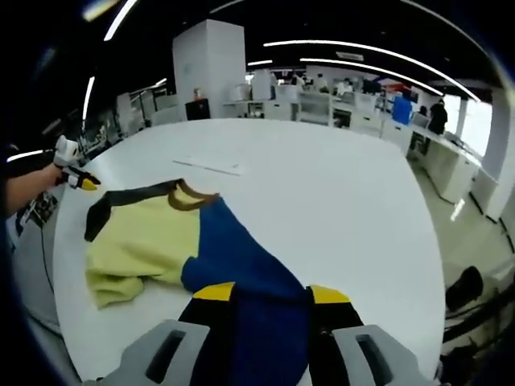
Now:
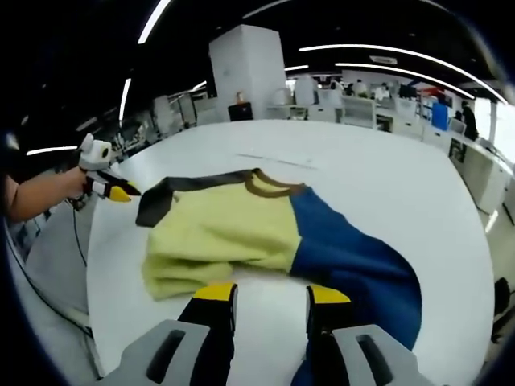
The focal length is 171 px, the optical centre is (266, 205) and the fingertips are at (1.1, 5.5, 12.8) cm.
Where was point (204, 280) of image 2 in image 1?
[124, 292]
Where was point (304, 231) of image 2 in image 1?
[203, 246]
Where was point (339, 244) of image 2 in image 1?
[231, 260]
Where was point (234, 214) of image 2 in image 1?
[148, 231]
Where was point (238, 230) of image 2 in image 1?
[146, 247]
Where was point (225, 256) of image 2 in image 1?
[136, 272]
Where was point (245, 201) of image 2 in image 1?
[163, 215]
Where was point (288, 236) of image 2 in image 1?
[182, 254]
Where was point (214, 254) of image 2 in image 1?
[128, 270]
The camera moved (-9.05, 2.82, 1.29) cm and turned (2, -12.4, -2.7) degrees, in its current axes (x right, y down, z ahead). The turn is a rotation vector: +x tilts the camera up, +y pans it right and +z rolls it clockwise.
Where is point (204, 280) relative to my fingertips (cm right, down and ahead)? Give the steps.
Same point in image 1: (124, 292)
Lens distortion: too large to triangulate
Estimated depth ~ 16.5 cm
Right of the camera ~ -6.7 cm
Down from the camera ~ 8.1 cm
Offset = (right, down, depth) - fingertips = (-6.7, 8.1, 16.5) - (1.1, 5.5, 12.8) = (-7.8, 2.6, 3.7) cm
Between the fingers? no
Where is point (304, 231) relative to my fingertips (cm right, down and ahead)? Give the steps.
Same point in image 1: (203, 246)
Lens distortion: too large to triangulate
Estimated depth ~ 22.3 cm
Right of the camera = (x - centre x) * depth / focal length = (304 - 266) * 22.3 / 171 = 5.0 cm
Down from the camera = (y - centre y) * depth / focal length = (231 - 205) * 22.3 / 171 = 3.4 cm
Offset = (right, down, depth) - fingertips = (5.0, 3.4, 22.3) - (1.1, 5.5, 12.8) = (3.9, -2.1, 9.5) cm
Between the fingers? no
